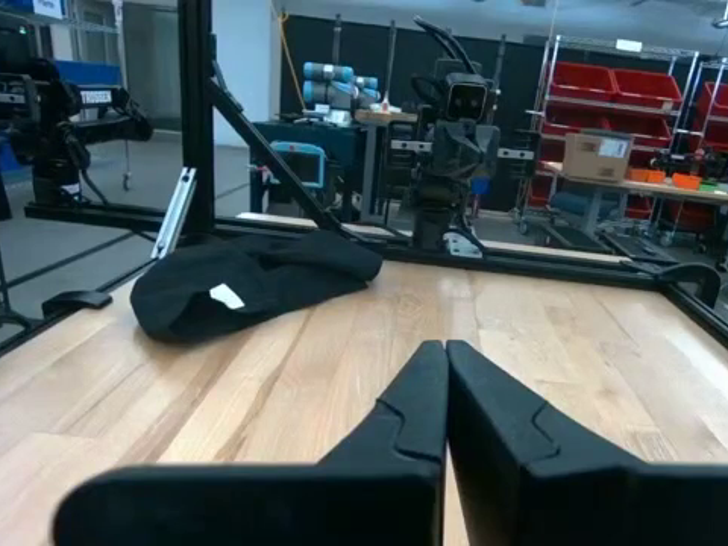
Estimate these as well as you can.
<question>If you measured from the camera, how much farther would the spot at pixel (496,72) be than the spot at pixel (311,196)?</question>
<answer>3.73 meters.</answer>
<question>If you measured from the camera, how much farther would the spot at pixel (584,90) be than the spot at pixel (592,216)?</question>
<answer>1.11 meters.</answer>
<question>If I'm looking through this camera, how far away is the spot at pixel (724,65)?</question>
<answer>4.12 meters.</answer>
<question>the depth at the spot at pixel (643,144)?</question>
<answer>4.01 meters.</answer>
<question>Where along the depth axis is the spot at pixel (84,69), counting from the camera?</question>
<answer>3.87 meters.</answer>
